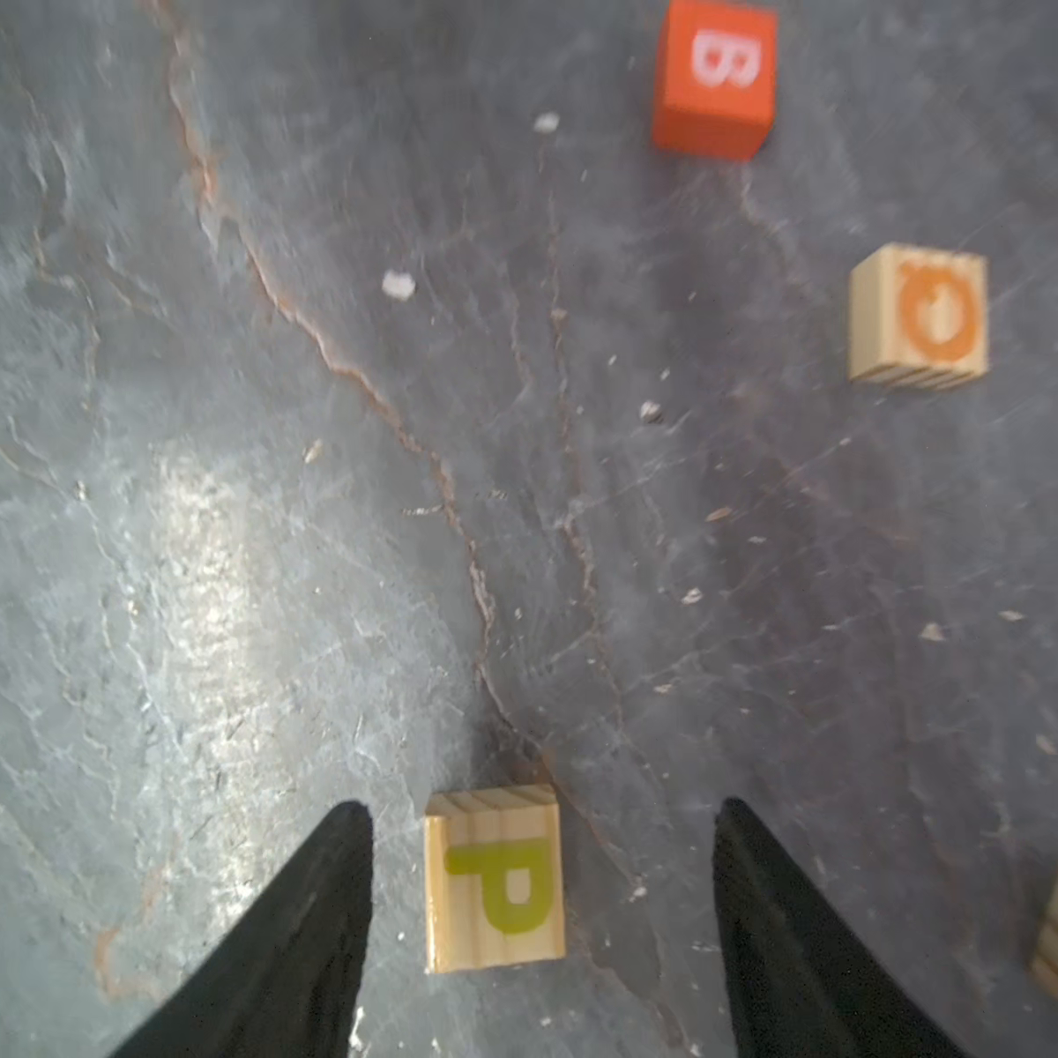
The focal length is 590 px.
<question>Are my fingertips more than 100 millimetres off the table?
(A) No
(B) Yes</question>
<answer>A</answer>
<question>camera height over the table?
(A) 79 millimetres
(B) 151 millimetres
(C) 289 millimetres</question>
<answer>B</answer>
